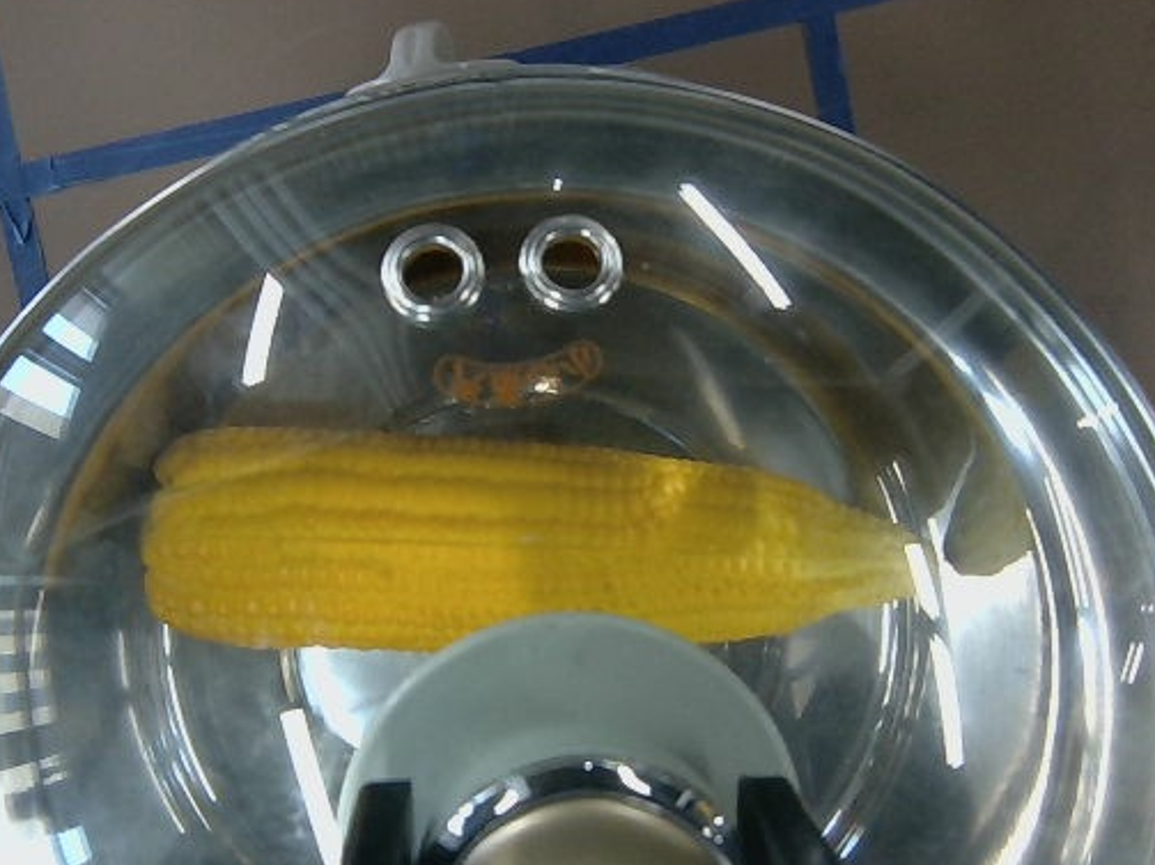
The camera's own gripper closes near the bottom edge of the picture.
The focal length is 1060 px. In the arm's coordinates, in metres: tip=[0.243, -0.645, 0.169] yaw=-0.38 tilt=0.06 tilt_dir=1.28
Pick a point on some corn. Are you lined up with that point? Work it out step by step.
Corn: at (292, 538)
Spot straight below the gripper: (574, 836)
Gap right in the image ≈ -0.055 m
Gap up in the image ≈ 0.038 m
Image right, in the arm's axes = (cos(yaw), sin(yaw)) = (cos(-0.38), sin(-0.38)) = (0.929, -0.371)
Image up, in the arm's axes = (-sin(yaw), cos(yaw)) = (0.371, 0.929)
Move = gap right × image right + gap up × image up = -0.055 × (0.929, -0.371) + 0.038 × (0.371, 0.929) = (-0.037, 0.056) m
New position = tip + move = (0.243, -0.645) + (-0.037, 0.056) = (0.206, -0.589) m
Length of the move = √((-0.037)² + 0.056²) = 0.067 m
Lined up (within 0.02 m)? 0.067 ≥ 0.02, so no
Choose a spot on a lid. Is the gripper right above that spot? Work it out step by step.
Lid: at (501, 198)
Spot straight below the gripper: (574, 836)
Gap right in the image ≈ -0.009 m
Gap up in the image ≈ 0.104 m
Image right, in the arm's axes = (cos(yaw), sin(yaw)) = (cos(-0.38), sin(-0.38)) = (0.929, -0.371)
Image up, in the arm's axes = (-sin(yaw), cos(yaw)) = (0.371, 0.929)
Move = gap right × image right + gap up × image up = -0.009 × (0.929, -0.371) + 0.104 × (0.371, 0.929) = (0.030, 0.100) m
New position = tip + move = (0.243, -0.645) + (0.030, 0.100) = (0.273, -0.545) m
Length of the move = √(0.030² + 0.100²) = 0.104 m
Lined up (within 0.02 m)? 0.104 ≥ 0.02, so no
